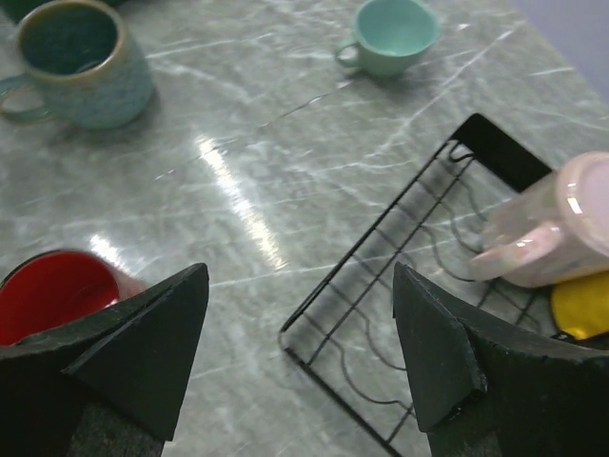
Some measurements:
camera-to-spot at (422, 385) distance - 107 millimeters
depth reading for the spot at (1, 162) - 374 millimeters
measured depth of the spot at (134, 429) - 89 millimeters
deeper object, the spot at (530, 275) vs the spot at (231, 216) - The spot at (231, 216)
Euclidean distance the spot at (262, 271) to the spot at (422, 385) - 268 millimeters
